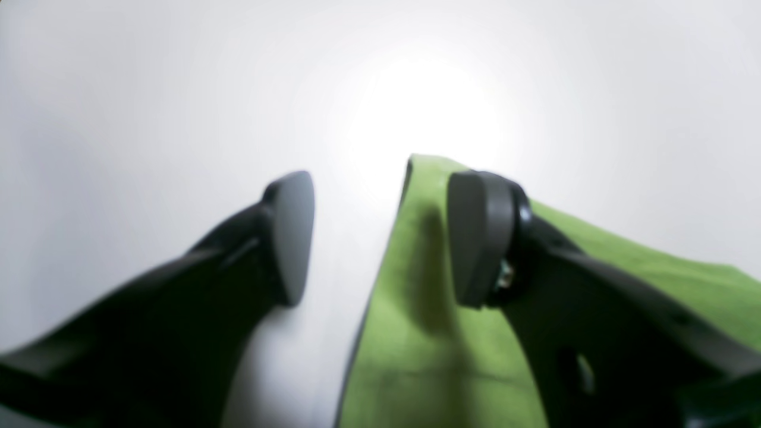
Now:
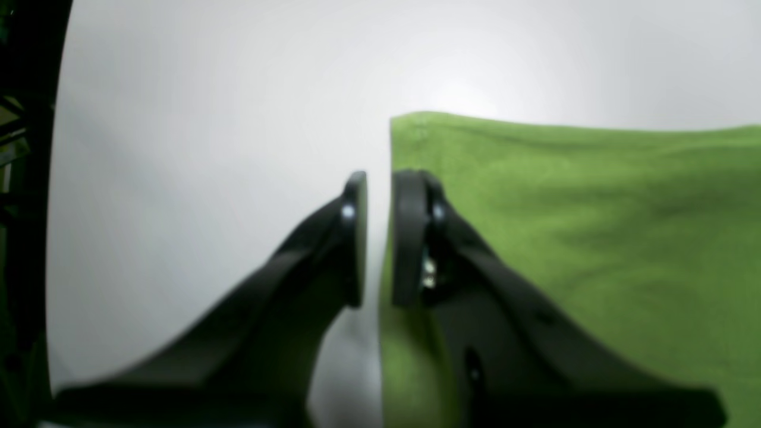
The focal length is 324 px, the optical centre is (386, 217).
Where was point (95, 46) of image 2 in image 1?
out of view
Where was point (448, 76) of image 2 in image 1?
[441, 140]
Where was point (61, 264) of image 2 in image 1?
out of view
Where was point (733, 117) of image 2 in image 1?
[669, 249]
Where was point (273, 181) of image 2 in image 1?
[219, 201]
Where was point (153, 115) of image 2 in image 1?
[65, 73]
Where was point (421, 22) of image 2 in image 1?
[425, 73]
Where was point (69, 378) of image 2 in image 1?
out of view
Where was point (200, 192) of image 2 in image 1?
[113, 191]
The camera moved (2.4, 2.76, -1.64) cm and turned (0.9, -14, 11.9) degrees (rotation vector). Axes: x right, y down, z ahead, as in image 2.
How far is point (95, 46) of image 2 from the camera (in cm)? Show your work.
Same point in image 1: out of view, so can't triangulate
Depth by eye ~ 22.4 cm
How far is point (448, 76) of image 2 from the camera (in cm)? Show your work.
Same point in image 1: (441, 140)
Lens distortion: small
With the camera's turn undone = (441, 140) rotated by (-0.9, 14, -11.9) degrees = (508, 121)
Disparity in x = 508 - 448 = 60 px
Pixels from centre = 508 - 386 = 122 px
Depth = (focal length * move right - pixels from centre * move ahead) / disparity = (324 * 2.4 - 122 * (-1.64)) / 60 = (777.6 - (-200.08)) / 60 = 977.68 / 60 = 16.3 cm
